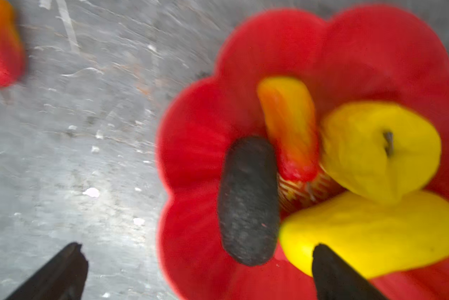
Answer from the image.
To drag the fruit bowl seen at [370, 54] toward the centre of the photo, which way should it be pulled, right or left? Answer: Left
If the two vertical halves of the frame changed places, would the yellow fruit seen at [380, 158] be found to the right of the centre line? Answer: No
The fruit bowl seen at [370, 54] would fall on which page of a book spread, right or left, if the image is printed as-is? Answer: Right
